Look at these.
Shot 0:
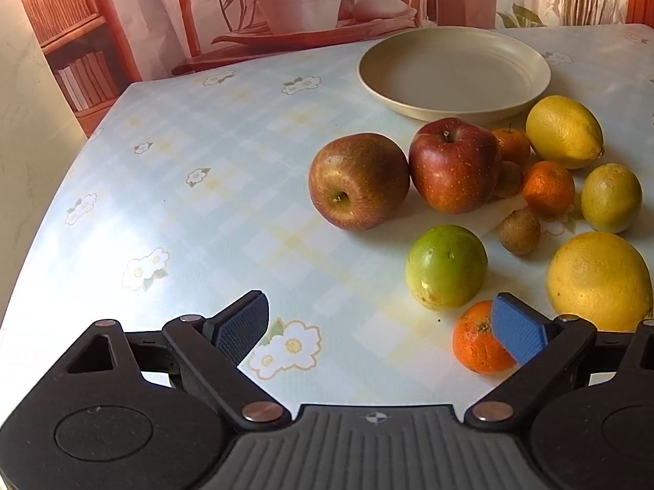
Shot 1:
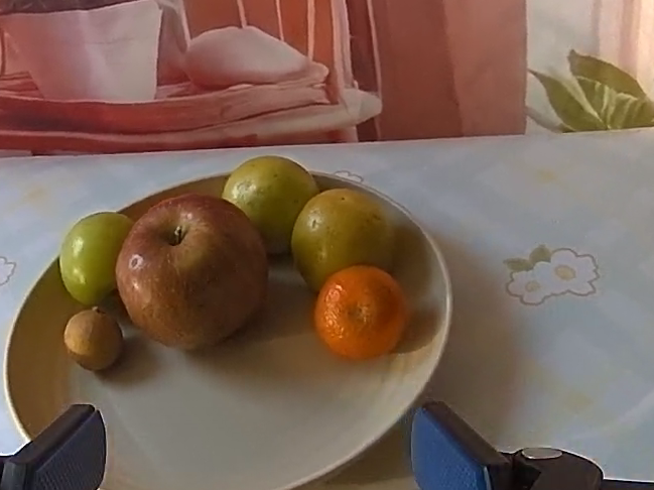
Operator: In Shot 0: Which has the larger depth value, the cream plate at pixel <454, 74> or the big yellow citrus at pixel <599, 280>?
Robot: The cream plate
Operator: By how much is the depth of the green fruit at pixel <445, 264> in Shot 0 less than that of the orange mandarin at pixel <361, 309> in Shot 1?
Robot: 0.098 meters
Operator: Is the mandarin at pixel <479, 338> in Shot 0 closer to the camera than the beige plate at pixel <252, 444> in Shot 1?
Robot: Yep
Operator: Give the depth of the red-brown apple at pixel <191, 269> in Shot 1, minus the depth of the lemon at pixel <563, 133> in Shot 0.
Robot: 0.040 meters
